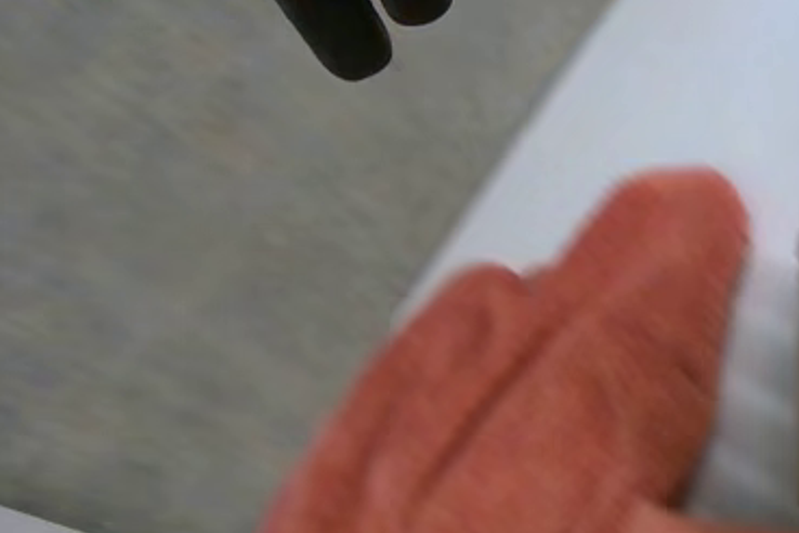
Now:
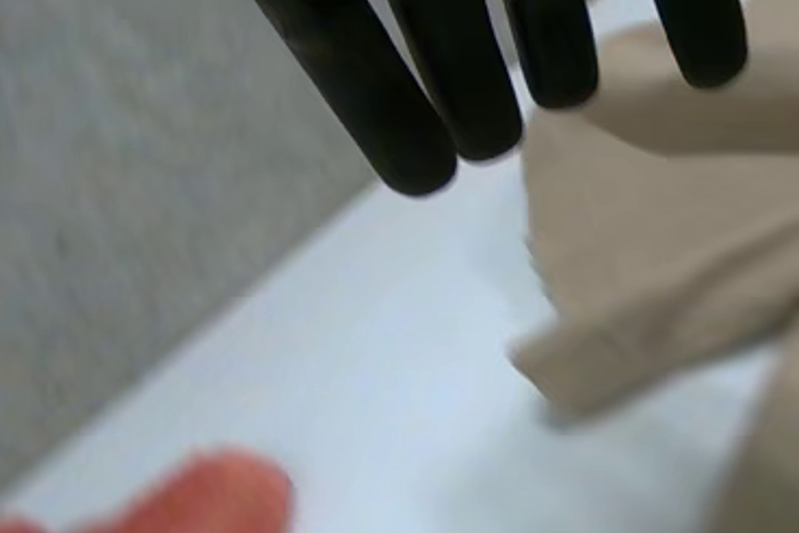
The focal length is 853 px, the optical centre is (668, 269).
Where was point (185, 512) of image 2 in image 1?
[637, 221]
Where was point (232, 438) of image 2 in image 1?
[623, 182]
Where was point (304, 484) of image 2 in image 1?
[740, 178]
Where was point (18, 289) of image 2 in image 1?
[366, 112]
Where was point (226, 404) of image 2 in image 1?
[595, 164]
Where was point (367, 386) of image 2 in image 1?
[761, 88]
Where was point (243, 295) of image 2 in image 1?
[550, 91]
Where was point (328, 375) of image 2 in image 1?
[703, 100]
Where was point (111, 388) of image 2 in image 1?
[459, 198]
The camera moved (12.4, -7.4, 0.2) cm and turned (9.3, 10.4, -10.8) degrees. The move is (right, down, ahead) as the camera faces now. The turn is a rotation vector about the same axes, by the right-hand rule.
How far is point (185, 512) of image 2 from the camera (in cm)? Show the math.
Same point in image 1: (637, 221)
Lens distortion: small
Without the rotation = (637, 221) rotated by (-9.3, -10.4, 10.8) degrees = (476, 340)
Disparity in x = 476 - 185 = 291 px
Pixels from centre = 476 - 668 = -192 px
Depth = (focal length × move right - pixels from centre × move ahead) / disparity = (853 × 12.4 - (-192) × 0.2) / 291 = (10577.2 - (-38.4)) / 291 = 10615.6 / 291 = 36.5 cm
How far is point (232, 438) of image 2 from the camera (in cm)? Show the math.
Same point in image 1: (623, 182)
Lens distortion: small
Without the rotation = (623, 182) rotated by (-9.3, -10.4, 10.8) degrees = (470, 298)
Disparity in x = 470 - 232 = 238 px
Pixels from centre = 470 - 668 = -198 px
Depth = (focal length × move right - pixels from centre × move ahead) / disparity = (853 × 12.4 - (-198) × 0.2) / 238 = (10577.2 - (-39.6)) / 238 = 10616.8 / 238 = 44.6 cm
